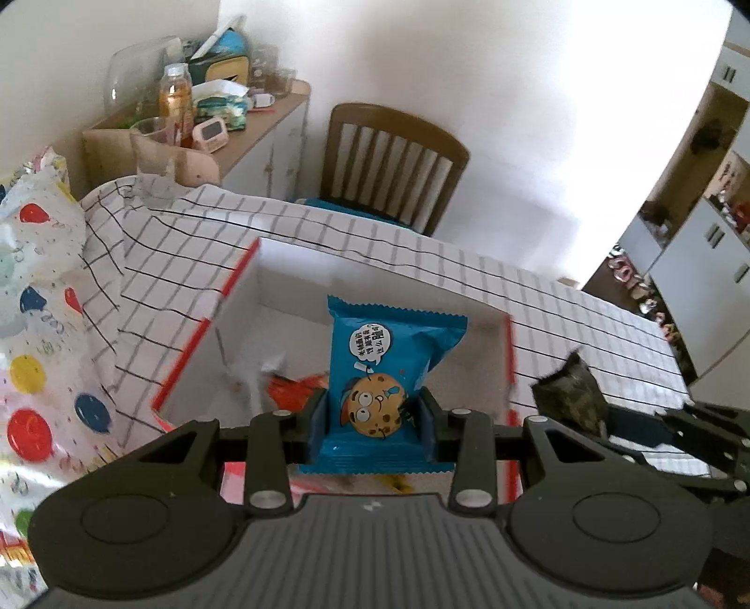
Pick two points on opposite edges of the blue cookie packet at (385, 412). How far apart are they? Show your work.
True span ≈ 6.5 cm
Edge pixels: (376, 474), (401, 308)
Apparent span = sqrt((401 - 376)^2 + (474 - 308)^2) = 168 px
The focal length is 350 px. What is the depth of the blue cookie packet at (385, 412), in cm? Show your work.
Distance = focal length * true span / apparent span = 350 * 6.5 / 168 = 13.5 cm
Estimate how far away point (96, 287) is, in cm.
35.9
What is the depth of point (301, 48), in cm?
81.9
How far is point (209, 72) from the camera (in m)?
0.599
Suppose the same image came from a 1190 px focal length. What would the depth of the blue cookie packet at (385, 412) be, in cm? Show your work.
Distance = focal length * true span / apparent span = 1190 * 6.5 / 168 = 46.0 cm
